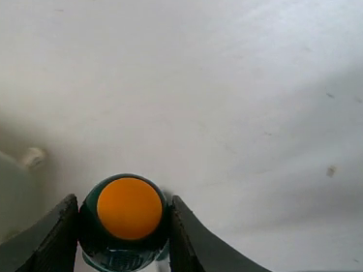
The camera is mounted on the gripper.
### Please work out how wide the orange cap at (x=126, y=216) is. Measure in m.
roughly 0.022 m

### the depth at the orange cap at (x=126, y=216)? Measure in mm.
It's 127 mm away.

